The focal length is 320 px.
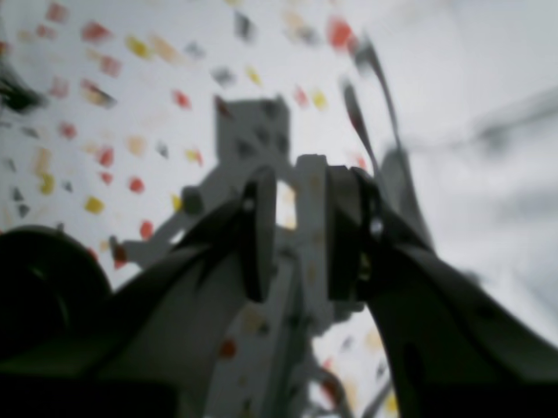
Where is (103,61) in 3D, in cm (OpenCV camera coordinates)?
(-9.8, -8.3, 18.8)

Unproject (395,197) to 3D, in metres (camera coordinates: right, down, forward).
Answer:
(0.057, -0.006, 0.150)

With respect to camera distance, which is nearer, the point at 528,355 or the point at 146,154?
the point at 528,355

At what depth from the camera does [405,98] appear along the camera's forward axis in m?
0.14

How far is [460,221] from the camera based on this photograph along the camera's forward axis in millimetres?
142

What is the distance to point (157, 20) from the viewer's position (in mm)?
177

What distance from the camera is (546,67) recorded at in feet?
0.42

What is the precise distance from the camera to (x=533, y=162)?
13.1 centimetres

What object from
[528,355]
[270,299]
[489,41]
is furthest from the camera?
[270,299]

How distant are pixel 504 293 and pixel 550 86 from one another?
3.75 inches

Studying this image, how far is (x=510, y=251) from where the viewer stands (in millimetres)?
136

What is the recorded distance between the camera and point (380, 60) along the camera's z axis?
0.15m

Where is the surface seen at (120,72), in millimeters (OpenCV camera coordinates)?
(-88, -76, 186)

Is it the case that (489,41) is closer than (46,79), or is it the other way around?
(489,41)

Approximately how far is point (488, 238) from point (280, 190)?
4.07 inches

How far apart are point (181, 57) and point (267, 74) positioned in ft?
0.16

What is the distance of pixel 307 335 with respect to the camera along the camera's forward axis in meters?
0.17

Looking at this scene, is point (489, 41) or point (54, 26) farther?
point (54, 26)

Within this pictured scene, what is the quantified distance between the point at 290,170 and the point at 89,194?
124 millimetres

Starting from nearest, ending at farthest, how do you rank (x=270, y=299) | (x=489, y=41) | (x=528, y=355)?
(x=528, y=355) → (x=489, y=41) → (x=270, y=299)

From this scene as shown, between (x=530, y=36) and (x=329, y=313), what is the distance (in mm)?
159

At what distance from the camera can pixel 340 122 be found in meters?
0.15

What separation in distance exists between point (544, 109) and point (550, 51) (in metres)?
0.03
